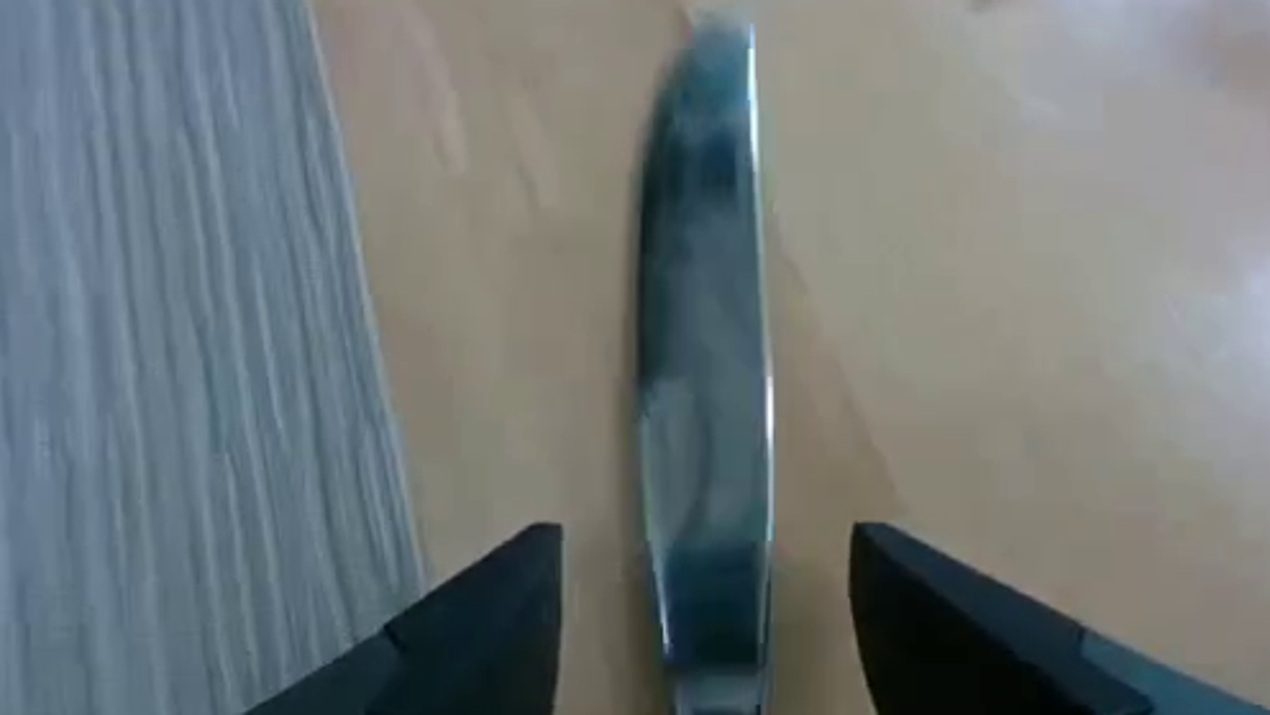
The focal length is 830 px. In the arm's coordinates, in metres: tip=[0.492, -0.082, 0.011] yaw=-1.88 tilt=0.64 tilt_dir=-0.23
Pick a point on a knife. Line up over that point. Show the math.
Knife: pixel (700, 406)
Where the gripper would land: (730, 580)
Error right in the picture ≈ -0.004 m
Error up in the picture ≈ 0.027 m
Picture right, in the arm's axes = (cos(yaw), sin(yaw)) = (cos(-1.88), sin(-1.88)) = (-0.304, -0.953)
Picture up, in the arm's axes = (-sin(yaw), cos(yaw)) = (0.953, -0.304)
Move = error right × picture right + error up × picture up = -0.004 × (-0.304, -0.953) + 0.027 × (0.953, -0.304) = (0.027, -0.004) m
New position = tip + move = (0.492, -0.082) + (0.027, -0.004) = (0.519, -0.086) m
Distance to move = √(0.027² + (-0.004)²) = 0.027 m
Already lined up (within 0.02 m)? 0.027 ≥ 0.02, so no
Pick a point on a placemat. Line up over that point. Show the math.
Placemat: pixel (78, 326)
Where the gripper would land: (730, 580)
Error right in the picture ≈ -0.108 m
Error up in the picture ≈ 0.041 m
Picture right, in the arm's axes = (cos(yaw), sin(yaw)) = (cos(-1.88), sin(-1.88)) = (-0.304, -0.953)
Picture up, in the arm's axes = (-sin(yaw), cos(yaw)) = (0.953, -0.304)
Move = error right × picture right + error up × picture up = -0.108 × (-0.304, -0.953) + 0.041 × (0.953, -0.304) = (0.072, 0.090) m
New position = tip + move = (0.492, -0.082) + (0.072, 0.090) = (0.564, 0.008) m
Distance to move = √(0.072² + 0.090²) = 0.115 m
Already lined up (within 0.02 m)? 0.115 ≥ 0.02, so no
